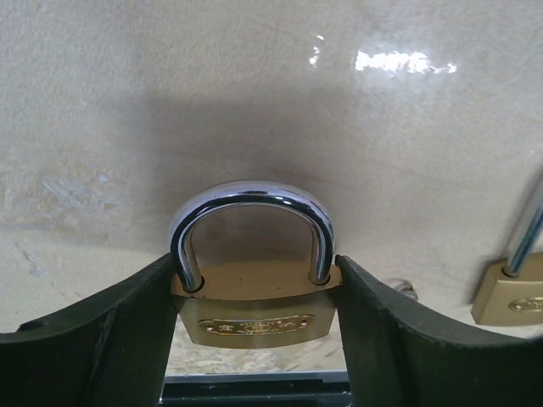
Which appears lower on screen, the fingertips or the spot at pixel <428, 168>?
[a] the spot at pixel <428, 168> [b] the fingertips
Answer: [b]
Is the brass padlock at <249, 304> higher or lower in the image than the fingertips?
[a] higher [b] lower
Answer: [b]
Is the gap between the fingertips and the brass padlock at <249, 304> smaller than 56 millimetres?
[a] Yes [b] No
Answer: [a]
